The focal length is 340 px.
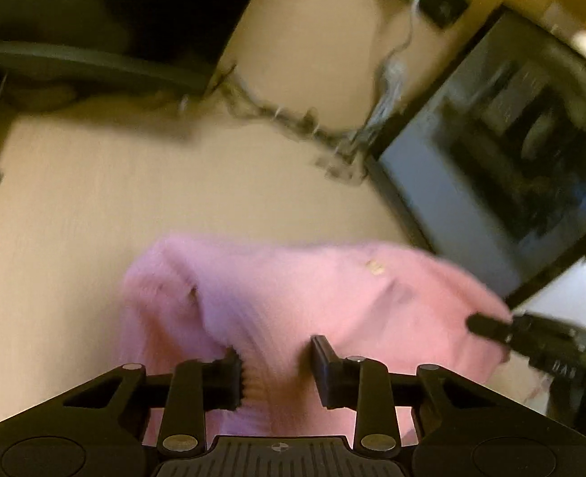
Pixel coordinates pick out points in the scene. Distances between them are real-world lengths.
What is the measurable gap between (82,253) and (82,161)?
0.102 metres

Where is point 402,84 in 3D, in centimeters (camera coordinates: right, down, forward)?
(18.9, -26.7, 52.8)

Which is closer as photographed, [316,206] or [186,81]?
[186,81]

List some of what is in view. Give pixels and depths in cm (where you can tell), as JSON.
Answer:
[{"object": "laptop", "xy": [516, 156], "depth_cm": 39.8}, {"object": "pale wooden desk", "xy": [76, 245], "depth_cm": 20.7}, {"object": "pink sweater", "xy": [323, 309]}]

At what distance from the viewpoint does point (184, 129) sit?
377mm

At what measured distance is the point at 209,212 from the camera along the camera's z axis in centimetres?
30.9

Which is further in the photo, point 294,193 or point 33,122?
point 294,193

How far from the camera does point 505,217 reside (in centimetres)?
40.6

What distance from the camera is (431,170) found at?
50.5cm

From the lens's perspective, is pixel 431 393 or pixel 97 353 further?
pixel 97 353

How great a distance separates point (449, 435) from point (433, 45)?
63.0cm

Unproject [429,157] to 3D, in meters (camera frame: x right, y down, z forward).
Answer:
(0.217, -0.132, 0.509)

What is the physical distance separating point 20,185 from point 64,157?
0.176 ft

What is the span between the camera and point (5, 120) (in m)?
0.227

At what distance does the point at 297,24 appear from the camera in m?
0.427

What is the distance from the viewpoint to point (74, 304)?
7.13 inches

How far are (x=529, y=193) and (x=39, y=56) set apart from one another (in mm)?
543

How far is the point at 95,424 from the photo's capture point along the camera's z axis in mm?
57
